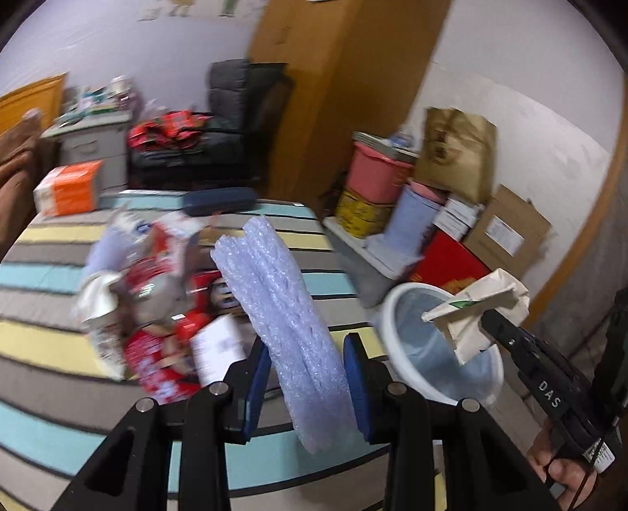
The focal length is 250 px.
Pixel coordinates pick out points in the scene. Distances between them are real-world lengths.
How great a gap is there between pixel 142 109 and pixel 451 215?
1.33 meters

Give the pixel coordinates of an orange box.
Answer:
(69,190)

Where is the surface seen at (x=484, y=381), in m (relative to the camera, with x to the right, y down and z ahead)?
(0.291, 0.202, 0.313)

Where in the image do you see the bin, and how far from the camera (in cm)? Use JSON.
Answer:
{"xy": [429, 350], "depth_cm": 45.1}

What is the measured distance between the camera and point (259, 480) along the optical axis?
0.13 metres

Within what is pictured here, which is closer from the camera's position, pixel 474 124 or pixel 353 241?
pixel 474 124

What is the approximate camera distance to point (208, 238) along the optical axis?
1.110ft

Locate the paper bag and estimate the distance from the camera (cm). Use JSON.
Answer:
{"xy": [478, 313], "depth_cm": 19.0}

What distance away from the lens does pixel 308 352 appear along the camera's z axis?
9.9 centimetres

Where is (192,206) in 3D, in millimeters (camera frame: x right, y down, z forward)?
(-190, -80, 361)

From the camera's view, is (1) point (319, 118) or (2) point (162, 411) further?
(1) point (319, 118)

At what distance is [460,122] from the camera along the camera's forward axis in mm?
631

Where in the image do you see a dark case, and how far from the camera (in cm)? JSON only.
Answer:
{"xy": [220, 200], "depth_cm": 39.3}

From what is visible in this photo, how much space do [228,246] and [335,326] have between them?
0.662ft

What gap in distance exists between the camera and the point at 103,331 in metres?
0.13

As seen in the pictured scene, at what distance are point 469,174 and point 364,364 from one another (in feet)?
2.73

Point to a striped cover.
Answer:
(44, 280)

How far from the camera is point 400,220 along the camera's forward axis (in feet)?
3.15

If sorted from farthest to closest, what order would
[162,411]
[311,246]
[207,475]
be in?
1. [311,246]
2. [162,411]
3. [207,475]

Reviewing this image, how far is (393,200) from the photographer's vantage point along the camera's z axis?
1004mm

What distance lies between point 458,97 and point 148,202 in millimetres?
1184

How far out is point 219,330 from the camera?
0.16 meters
